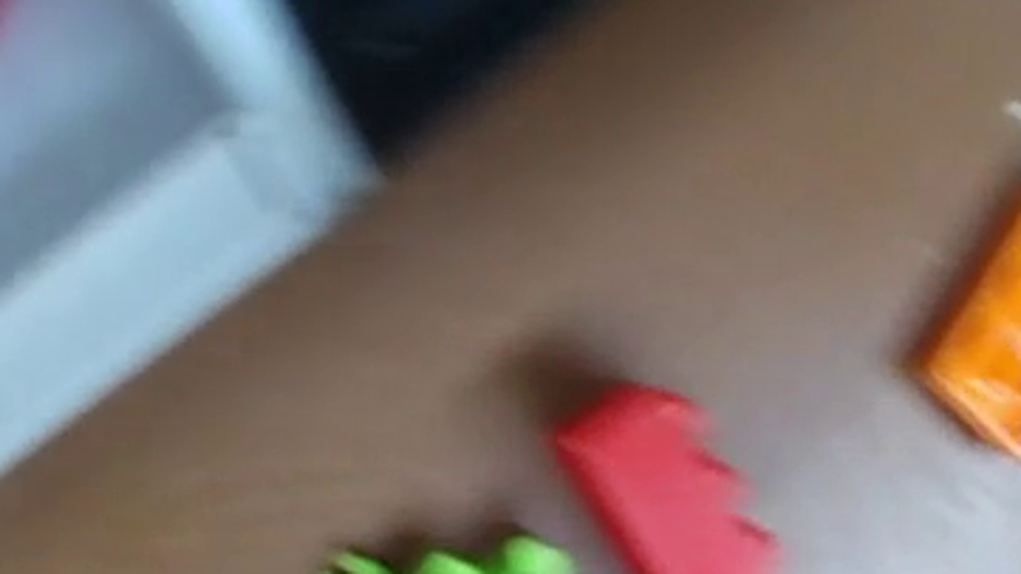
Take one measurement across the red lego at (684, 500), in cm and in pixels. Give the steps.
Actual size: about 2.7 cm
Edges: (614, 544), (734, 469)
Apparent size = sqrt((734 - 614)^2 + (544 - 469)^2) = 142 px
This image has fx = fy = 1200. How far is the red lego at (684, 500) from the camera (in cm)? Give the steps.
Distance from the camera = focal length * actual size / apparent size = 1200 * 2.7 / 142 = 22.8 cm
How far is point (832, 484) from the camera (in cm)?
24.3
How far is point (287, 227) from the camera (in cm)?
21.8
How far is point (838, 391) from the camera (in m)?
0.246
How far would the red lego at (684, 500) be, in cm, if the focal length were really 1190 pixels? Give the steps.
Distance from the camera = focal length * actual size / apparent size = 1190 * 2.7 / 142 = 22.6 cm
